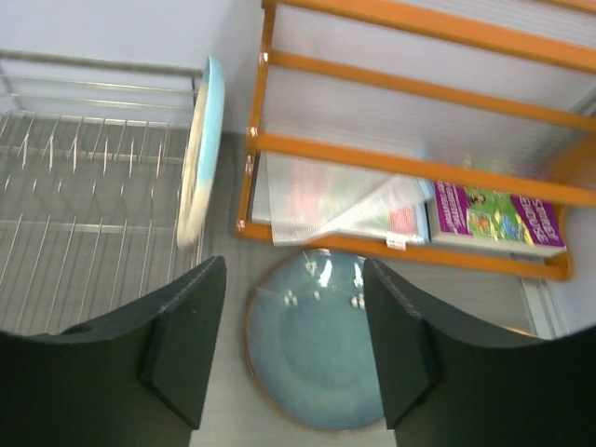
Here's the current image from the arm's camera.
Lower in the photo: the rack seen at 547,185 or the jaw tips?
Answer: the jaw tips
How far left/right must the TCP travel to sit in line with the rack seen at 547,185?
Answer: 28.7 cm right
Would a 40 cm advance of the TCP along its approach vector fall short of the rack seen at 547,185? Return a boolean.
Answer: false
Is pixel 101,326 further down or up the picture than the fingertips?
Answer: down
